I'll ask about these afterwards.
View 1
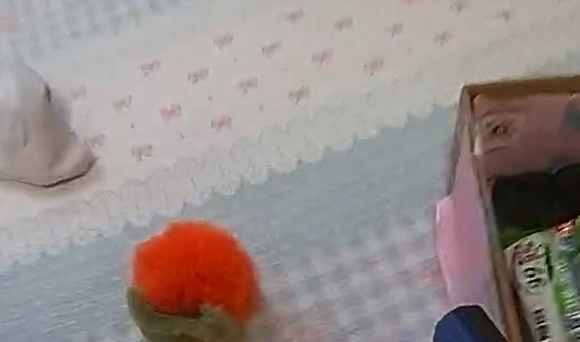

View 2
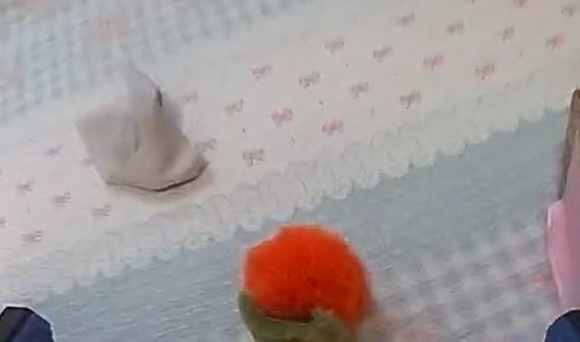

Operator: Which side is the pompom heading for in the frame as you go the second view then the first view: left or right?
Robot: left
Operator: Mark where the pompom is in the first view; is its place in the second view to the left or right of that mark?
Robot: right
